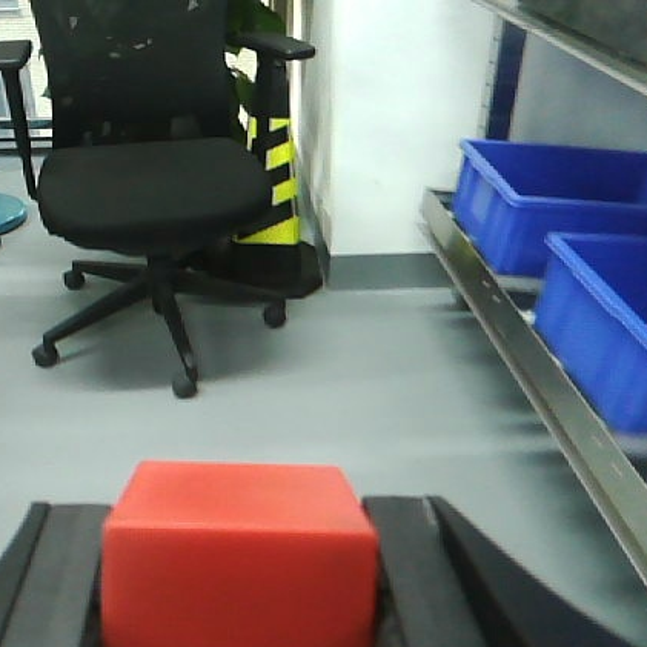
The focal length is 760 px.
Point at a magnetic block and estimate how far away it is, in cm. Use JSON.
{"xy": [238, 567], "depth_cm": 8.7}
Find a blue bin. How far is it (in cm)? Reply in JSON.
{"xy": [643, 338], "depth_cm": 101.0}
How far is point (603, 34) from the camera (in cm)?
104.4
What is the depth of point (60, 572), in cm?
9.0
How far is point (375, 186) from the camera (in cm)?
198.6
